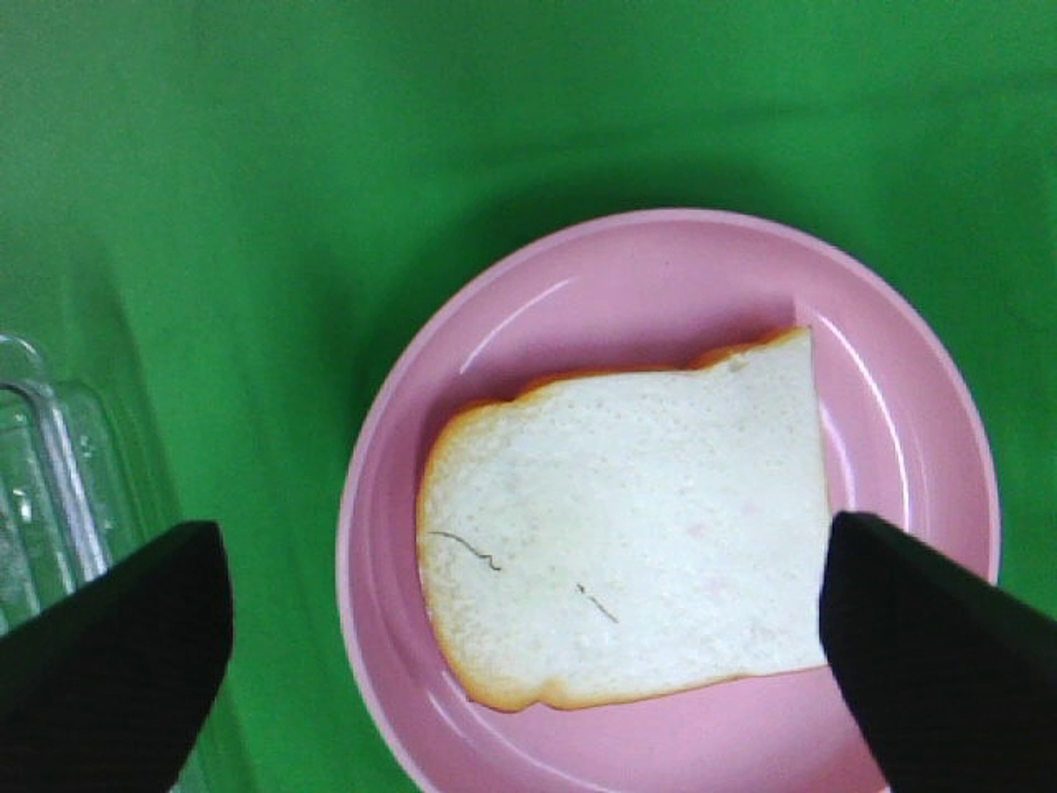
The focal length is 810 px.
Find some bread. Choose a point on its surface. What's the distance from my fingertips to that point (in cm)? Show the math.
Where the fingertips would meet: at (524, 574), depth ≈ 12.1 cm
Bread: at (625, 524), depth ≈ 25.1 cm
Forward = object depth - fingertip depth = 25.1 - 12.1 = 13.0 cm
Right of the fingertips ≈ 3.1 cm
Down from the fingertips ≈ 1.9 cm
Distance = √(forward² + right² + down²) = √(13.0² + 3.1² + 1.9²) = 13.5 cm
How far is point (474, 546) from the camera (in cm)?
24.7
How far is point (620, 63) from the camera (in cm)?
26.5
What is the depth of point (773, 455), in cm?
25.8
